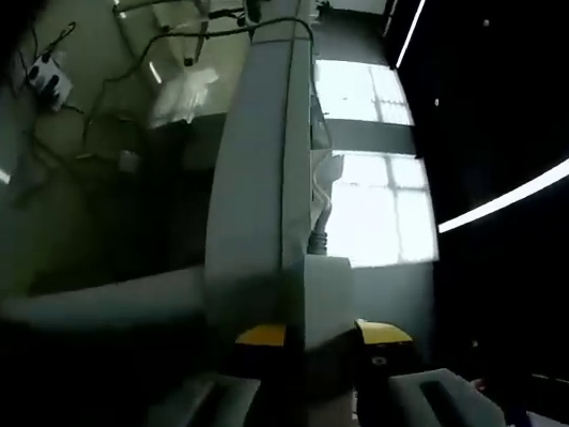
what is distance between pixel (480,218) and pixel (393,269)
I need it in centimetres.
Somewhere around 123.4 cm.

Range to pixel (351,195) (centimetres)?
Somewhere near 263.6 cm.

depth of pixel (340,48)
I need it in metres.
Pixel (340,48) sits about 3.466 m away.

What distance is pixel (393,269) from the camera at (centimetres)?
About 237.6 cm from the camera.

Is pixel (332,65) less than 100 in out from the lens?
No

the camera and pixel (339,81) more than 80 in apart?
Yes

